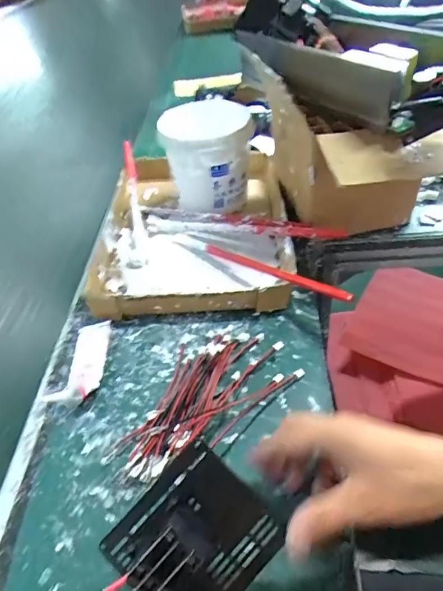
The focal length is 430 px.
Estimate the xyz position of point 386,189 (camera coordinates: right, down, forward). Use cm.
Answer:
(17.0, -10.9, 44.4)

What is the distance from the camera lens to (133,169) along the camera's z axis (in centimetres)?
66.6

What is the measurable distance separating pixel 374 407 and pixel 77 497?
2.346 ft

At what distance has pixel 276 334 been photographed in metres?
0.453

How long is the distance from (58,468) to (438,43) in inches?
23.99

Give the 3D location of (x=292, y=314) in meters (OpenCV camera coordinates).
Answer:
(0.078, 0.021, 0.472)

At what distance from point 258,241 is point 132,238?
0.174m

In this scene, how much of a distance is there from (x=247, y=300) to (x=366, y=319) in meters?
0.643

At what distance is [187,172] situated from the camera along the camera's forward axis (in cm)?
58.2

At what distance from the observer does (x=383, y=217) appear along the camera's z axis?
518mm

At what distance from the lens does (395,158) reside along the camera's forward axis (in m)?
0.437

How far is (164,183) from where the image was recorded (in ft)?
2.345

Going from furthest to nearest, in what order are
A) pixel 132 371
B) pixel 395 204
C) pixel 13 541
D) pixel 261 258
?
pixel 261 258 > pixel 395 204 > pixel 132 371 > pixel 13 541

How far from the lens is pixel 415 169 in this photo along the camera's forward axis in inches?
16.59

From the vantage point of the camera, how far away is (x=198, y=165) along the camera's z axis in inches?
22.07

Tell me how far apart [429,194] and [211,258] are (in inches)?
12.37

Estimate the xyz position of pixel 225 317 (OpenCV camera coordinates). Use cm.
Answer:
(0.4, 2.5, 48.1)

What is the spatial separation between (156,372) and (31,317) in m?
1.592

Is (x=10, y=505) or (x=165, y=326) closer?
(x=10, y=505)

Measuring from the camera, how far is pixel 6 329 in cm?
178.2

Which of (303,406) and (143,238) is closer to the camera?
(303,406)

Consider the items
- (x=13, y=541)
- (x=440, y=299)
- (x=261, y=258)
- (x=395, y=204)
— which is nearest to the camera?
(x=13, y=541)
